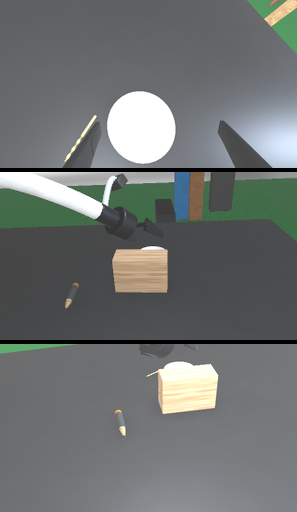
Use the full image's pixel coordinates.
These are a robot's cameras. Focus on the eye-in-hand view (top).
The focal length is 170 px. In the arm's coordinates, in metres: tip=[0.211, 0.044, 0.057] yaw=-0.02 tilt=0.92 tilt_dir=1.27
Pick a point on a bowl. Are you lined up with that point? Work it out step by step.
Bowl: at (141, 127)
Spot straight below the gripper: (138, 137)
Gap right in the image ~ 0.004 m
Gap up in the image ~ 0.013 m
Image right, in the arm's axes = (cos(yaw), sin(yaw)) = (cos(-0.02), sin(-0.02)) = (1.000, -0.020)
Image up, in the arm's axes = (-sin(yaw), cos(yaw)) = (0.020, 1.000)
Move = gap right * image right + gap up * image up = 0.004 * (1.000, -0.020) + 0.013 * (0.020, 1.000) = (0.004, 0.013) m
New position = tip + move = (0.211, 0.044) + (0.004, 0.013) = (0.215, 0.057) m
Length of the move = sqrt(0.004**2 + 0.013**2) = 0.014 m
Lined up (within 0.02 m)? 0.014 < 0.02, so yes
